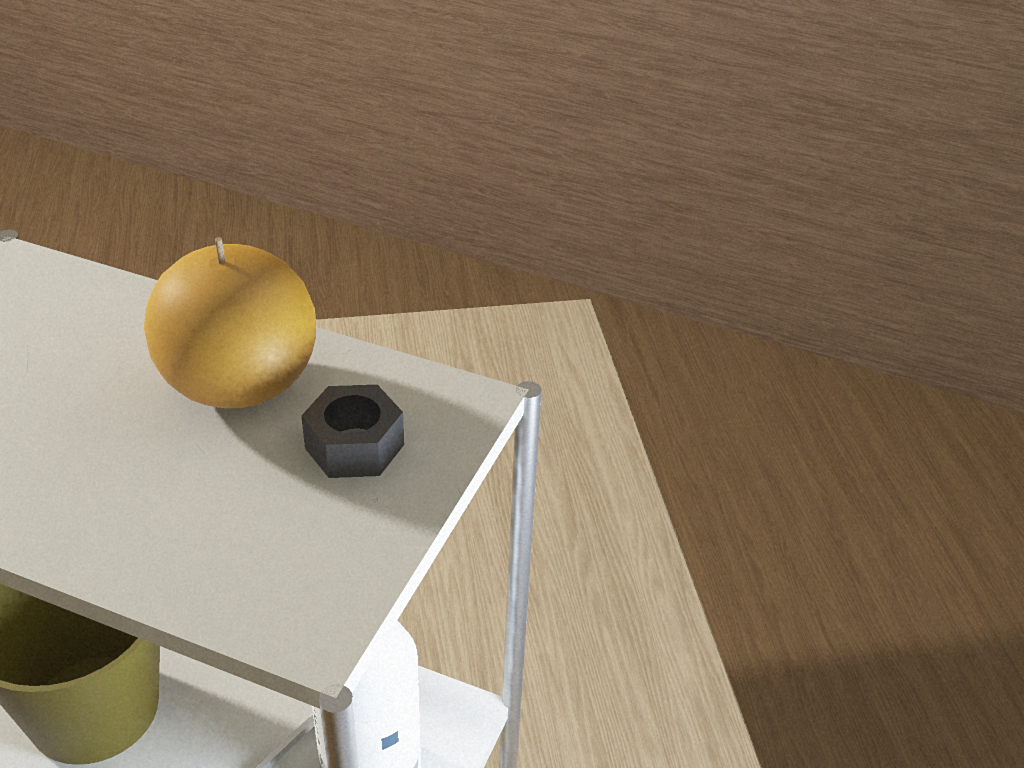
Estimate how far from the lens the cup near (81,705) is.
53 cm
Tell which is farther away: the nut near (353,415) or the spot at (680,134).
the spot at (680,134)
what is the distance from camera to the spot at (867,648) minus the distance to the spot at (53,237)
-91 cm
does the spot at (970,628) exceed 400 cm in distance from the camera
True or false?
false
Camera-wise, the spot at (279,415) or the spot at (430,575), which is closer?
the spot at (279,415)
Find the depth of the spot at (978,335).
262 cm
